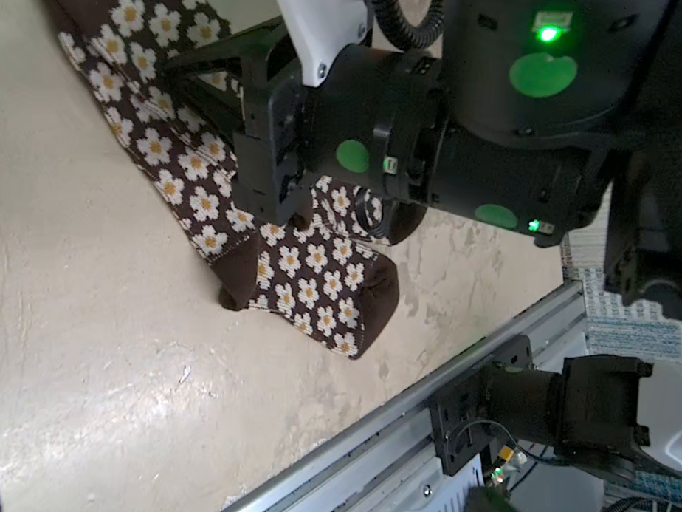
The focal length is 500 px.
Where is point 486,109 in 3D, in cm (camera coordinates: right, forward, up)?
(4.1, 15.6, 4.1)

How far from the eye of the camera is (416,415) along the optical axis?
1.463 feet

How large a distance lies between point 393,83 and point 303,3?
46mm

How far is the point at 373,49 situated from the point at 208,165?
0.120 meters

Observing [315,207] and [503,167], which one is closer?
[503,167]

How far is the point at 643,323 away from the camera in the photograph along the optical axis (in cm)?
73.6

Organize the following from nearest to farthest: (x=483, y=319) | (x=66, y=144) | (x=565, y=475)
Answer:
(x=66, y=144) < (x=483, y=319) < (x=565, y=475)

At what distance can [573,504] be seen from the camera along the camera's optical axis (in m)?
0.684

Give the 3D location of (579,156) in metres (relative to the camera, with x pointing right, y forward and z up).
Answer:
(0.076, 0.180, 0.031)

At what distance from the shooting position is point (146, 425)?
252mm

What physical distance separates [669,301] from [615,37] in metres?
0.095

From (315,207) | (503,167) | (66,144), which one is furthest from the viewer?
(315,207)

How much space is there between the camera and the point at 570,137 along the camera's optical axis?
0.517 ft

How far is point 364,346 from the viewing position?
38.5 cm

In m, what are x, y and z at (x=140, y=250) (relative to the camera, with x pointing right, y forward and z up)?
(-0.107, 0.249, 0.003)

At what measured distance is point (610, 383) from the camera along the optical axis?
445mm

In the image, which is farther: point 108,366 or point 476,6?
point 108,366

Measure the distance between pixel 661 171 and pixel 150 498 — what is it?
0.256 m

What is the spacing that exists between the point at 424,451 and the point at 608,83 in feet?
1.204

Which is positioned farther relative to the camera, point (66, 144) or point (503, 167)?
point (66, 144)

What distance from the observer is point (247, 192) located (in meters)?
0.228

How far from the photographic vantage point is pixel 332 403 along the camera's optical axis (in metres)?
0.363

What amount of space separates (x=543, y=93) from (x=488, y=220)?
66 mm
